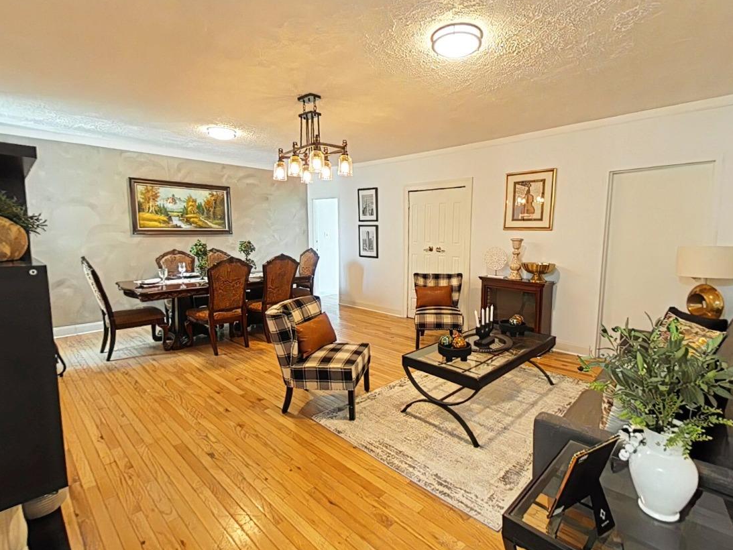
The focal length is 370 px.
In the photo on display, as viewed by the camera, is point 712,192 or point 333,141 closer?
point 712,192

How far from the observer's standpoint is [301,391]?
10.8 feet

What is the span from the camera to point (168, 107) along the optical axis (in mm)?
3621

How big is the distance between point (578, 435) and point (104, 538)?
2144 millimetres

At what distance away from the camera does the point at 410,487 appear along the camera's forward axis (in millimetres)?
2000

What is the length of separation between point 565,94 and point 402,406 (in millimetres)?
2836

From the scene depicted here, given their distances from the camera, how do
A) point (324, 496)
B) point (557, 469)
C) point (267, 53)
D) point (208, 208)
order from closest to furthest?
point (557, 469) < point (324, 496) < point (267, 53) < point (208, 208)

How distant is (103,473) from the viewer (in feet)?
7.41

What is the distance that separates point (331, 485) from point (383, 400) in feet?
3.30

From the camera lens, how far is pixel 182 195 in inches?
224

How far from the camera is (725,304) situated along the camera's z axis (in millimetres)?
2909

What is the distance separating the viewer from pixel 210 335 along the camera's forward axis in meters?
4.21

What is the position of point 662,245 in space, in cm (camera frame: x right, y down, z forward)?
(288, -29, 334)

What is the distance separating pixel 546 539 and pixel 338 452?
5.20 ft

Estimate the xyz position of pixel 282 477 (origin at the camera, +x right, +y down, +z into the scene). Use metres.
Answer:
(-0.46, 1.14, 2.14)

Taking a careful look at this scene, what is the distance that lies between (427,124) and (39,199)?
15.2 ft

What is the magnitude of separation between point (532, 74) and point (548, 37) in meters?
0.53

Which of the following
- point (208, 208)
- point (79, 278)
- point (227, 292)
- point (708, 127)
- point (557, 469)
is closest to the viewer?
point (557, 469)

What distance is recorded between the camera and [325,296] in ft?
26.5

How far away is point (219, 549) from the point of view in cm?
170

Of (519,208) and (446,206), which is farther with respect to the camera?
(446,206)

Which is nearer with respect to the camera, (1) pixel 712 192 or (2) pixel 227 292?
(1) pixel 712 192

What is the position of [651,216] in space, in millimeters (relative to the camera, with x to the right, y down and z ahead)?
(2796, -572, 3383)
